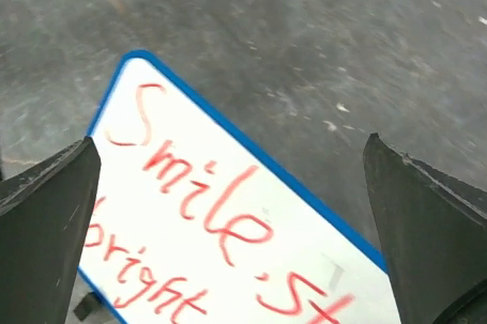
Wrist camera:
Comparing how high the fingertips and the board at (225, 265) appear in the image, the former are higher.
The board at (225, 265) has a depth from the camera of 32 cm.
